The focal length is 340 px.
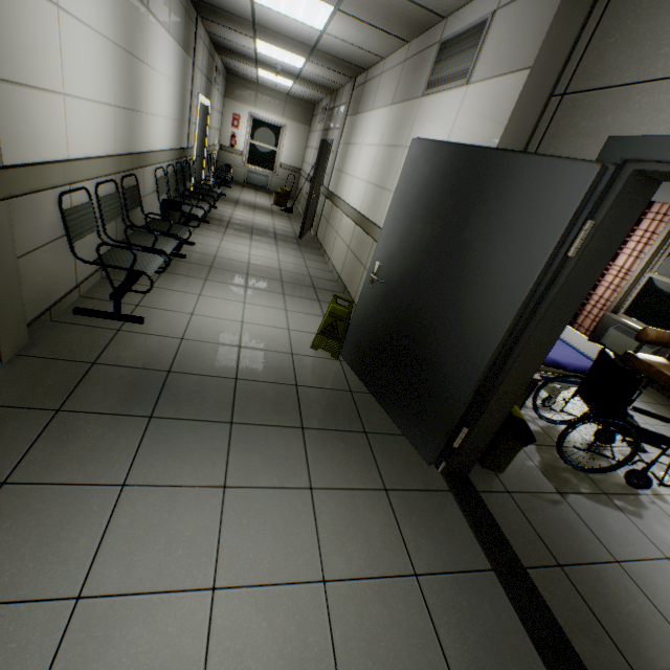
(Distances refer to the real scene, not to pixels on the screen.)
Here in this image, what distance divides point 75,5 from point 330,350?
327cm

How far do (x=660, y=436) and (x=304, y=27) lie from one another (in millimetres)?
6505

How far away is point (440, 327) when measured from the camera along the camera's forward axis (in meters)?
2.34

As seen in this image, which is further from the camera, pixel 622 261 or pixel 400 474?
pixel 622 261

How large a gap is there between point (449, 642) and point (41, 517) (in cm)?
192

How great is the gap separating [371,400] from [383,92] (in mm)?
4643

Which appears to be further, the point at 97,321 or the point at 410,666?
the point at 97,321

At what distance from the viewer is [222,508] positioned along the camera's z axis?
5.79 feet

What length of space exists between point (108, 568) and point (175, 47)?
21.1 ft

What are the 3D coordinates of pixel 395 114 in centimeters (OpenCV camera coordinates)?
(79, -289, 439)

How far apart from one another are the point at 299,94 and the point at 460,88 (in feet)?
31.9

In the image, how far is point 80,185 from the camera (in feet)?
9.37

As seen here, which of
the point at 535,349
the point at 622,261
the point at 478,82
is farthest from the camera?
the point at 622,261

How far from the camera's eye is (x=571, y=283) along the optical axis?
1.76 meters

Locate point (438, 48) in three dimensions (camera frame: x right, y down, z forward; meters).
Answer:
(1.08, -2.99, 3.49)

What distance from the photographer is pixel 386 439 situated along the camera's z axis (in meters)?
2.59

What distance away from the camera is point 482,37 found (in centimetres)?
277

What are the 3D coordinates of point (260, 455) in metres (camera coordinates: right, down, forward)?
(-0.47, 0.77, 2.12)

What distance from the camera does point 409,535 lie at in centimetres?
193

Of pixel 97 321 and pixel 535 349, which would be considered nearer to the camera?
pixel 535 349

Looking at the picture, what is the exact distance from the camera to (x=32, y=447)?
1768 millimetres

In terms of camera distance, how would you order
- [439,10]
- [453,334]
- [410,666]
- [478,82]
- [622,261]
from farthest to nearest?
[622,261], [439,10], [478,82], [453,334], [410,666]

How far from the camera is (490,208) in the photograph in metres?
2.02
